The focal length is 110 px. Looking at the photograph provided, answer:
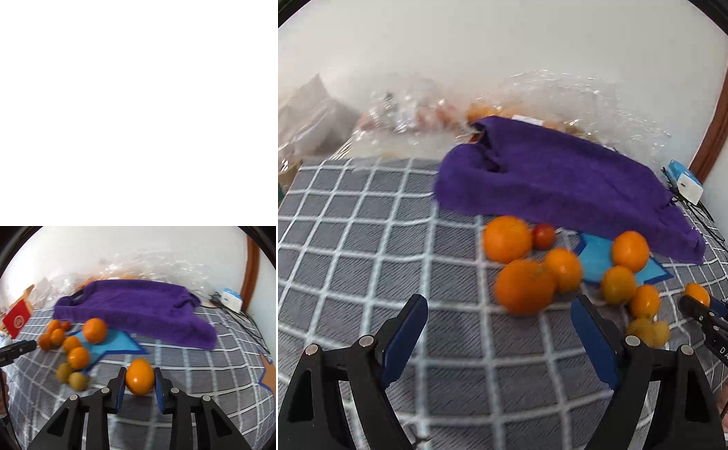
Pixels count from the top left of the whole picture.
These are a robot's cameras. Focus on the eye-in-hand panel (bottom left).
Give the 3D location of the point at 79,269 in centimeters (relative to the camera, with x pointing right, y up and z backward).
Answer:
(-33.2, 40.9, -40.5)

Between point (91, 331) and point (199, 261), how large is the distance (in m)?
0.502

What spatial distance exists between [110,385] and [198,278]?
0.437 meters

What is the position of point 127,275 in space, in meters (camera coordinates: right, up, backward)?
(-0.050, 0.267, -0.356)

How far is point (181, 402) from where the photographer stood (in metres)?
0.061

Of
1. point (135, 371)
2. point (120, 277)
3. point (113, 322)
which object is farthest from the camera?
point (120, 277)

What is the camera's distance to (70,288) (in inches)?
12.20

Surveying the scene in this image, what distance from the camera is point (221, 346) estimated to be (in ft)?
0.513

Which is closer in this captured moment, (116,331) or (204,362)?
(204,362)

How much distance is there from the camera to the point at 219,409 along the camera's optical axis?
0.047 meters

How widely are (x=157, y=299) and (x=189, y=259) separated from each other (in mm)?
300

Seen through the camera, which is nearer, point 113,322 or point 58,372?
point 58,372

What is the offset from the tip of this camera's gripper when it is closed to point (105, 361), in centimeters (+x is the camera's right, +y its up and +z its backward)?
(-5.1, 1.0, -1.8)

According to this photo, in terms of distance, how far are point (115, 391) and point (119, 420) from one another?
4.9 cm

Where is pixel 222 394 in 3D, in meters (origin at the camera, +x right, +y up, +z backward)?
(0.115, -0.071, -0.100)

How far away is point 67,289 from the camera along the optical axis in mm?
309

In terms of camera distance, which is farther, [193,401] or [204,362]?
[204,362]

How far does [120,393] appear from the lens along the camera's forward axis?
78mm

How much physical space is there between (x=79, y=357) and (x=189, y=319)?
0.554 ft

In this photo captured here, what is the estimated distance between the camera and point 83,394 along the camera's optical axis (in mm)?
110

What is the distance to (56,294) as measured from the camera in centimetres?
30.0

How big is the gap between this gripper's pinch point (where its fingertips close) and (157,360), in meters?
0.032

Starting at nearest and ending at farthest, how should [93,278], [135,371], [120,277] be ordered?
[135,371] → [120,277] → [93,278]

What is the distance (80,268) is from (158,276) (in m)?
0.434

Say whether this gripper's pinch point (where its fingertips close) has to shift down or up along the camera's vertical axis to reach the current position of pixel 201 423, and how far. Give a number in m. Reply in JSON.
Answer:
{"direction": "down", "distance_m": 0.017}

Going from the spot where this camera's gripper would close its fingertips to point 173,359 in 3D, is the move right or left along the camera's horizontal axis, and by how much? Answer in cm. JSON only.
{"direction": "right", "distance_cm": 4.7}

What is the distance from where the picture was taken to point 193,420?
0.303 ft
